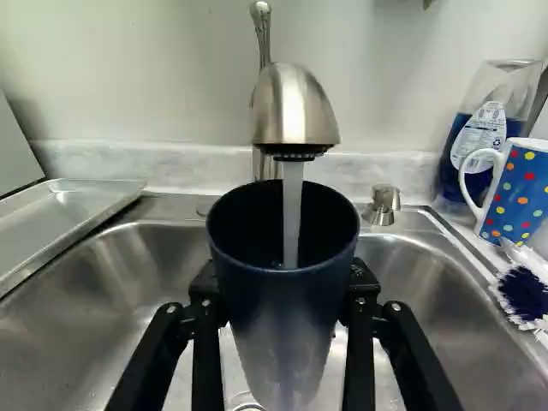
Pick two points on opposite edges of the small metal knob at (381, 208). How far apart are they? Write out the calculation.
Physical size ≈ 6.6 cm
Edges: (375, 224), (391, 186)
Size in the image = sqrt((391 - 375)^2 + (224 - 186)^2) = 41 px
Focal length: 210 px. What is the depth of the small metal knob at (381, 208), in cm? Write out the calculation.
Distance = focal length * physical size / size in the image = 210 * 6.6 / 41 = 33.8 cm
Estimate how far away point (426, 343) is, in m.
0.098
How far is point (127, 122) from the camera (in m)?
0.411
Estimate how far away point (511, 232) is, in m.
0.276
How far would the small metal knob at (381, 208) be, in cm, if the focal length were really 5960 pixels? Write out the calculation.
Distance = focal length * physical size / size in the image = 5960 * 6.6 / 41 = 959.4 cm
